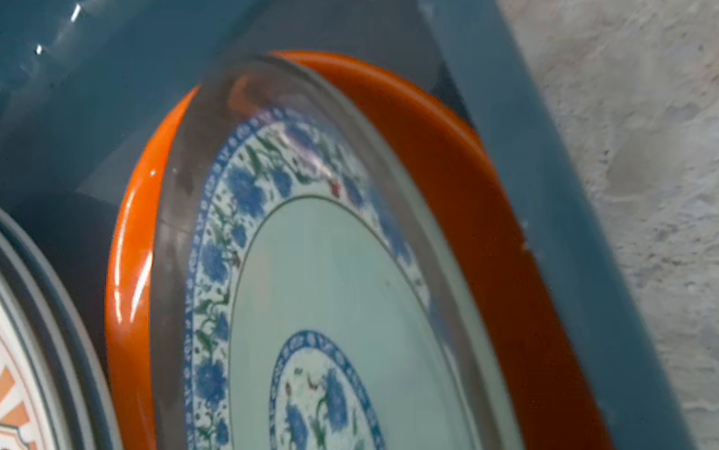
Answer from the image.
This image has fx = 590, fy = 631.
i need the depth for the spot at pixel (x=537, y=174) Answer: 6.1 cm
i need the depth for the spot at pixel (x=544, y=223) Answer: 6.1 cm
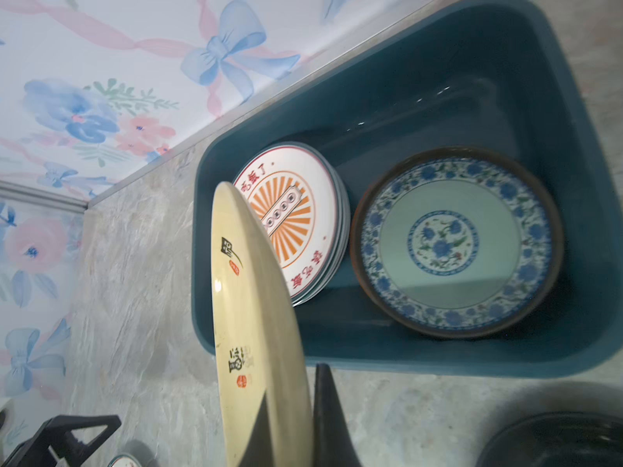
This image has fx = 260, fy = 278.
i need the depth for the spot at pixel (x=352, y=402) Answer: 27.1 cm
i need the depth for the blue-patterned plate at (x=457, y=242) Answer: 23.5 cm
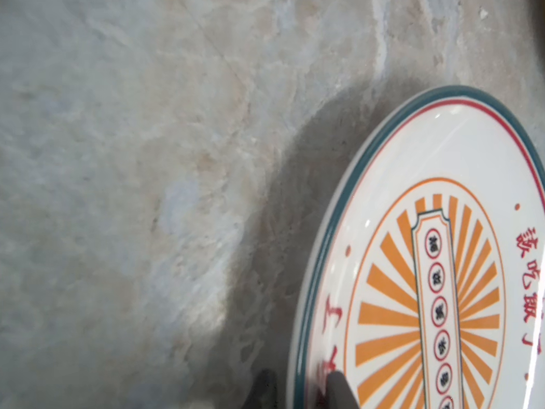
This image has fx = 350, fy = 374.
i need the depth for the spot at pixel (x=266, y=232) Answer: 10.1 cm
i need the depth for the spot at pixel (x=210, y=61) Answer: 9.2 cm
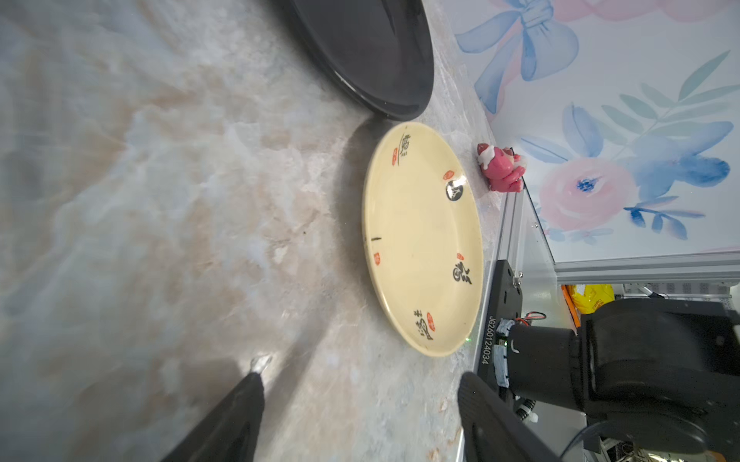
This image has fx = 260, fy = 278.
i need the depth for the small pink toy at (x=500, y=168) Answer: 29.3 cm
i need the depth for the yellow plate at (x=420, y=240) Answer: 20.3 cm
